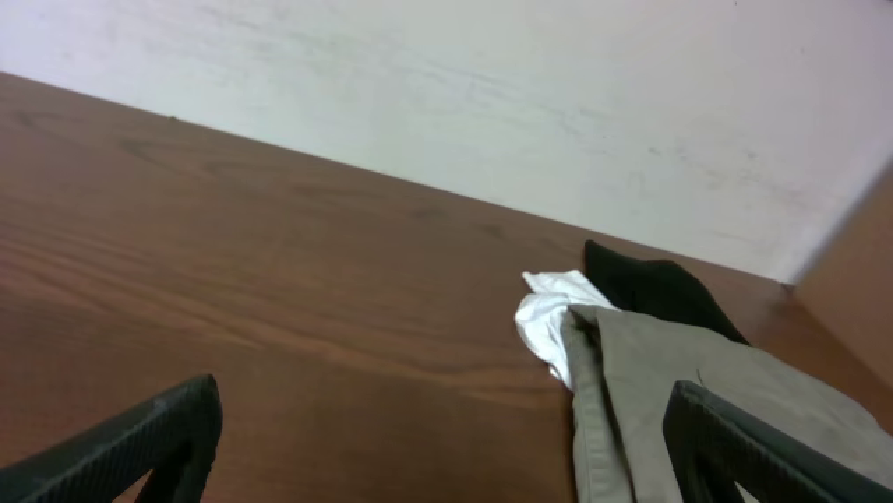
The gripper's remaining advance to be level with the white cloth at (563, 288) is 0.337 meters.
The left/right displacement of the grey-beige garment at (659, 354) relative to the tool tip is 0.157 meters to the right.
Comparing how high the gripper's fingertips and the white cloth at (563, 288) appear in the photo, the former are lower.
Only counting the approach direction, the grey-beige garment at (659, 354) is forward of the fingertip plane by 0.198 meters.
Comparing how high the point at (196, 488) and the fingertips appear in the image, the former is lower.
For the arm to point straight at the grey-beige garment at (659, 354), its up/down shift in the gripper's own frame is 0.135 meters down.
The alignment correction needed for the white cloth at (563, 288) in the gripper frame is 0.122 meters to the right and 0.159 meters down.
